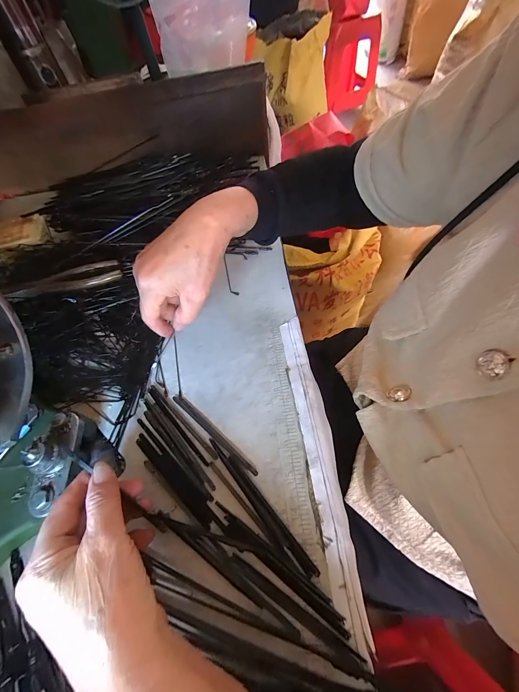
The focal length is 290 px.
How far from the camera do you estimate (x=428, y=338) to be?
22.4cm

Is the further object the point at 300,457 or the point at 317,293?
the point at 317,293

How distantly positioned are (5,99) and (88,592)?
79.0 cm

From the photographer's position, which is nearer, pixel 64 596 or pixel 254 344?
pixel 64 596

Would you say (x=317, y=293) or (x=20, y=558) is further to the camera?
(x=317, y=293)

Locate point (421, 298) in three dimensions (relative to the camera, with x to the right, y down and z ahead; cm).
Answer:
(12.0, -3.5, 22.7)

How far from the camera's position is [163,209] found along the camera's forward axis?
37.0 cm

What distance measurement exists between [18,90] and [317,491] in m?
0.800

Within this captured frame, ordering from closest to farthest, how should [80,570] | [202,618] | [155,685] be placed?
[155,685] → [80,570] → [202,618]

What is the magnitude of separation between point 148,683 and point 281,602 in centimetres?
10.3

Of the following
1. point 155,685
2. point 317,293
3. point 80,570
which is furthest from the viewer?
point 317,293

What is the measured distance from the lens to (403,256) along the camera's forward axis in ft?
2.707

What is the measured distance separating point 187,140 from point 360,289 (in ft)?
1.503

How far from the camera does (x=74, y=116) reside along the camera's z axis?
429 millimetres

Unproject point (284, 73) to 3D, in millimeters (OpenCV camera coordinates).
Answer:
(95, -1124, 1198)

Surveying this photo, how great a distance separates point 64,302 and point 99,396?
123mm

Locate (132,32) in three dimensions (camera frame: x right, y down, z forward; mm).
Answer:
(-332, -810, 716)

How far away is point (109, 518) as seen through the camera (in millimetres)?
169

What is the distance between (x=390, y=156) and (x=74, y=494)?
0.371m

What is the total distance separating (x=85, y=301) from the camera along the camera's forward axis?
1.075 feet

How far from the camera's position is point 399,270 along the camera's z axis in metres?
0.881

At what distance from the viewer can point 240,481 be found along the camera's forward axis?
0.797 feet

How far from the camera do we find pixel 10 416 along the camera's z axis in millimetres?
183
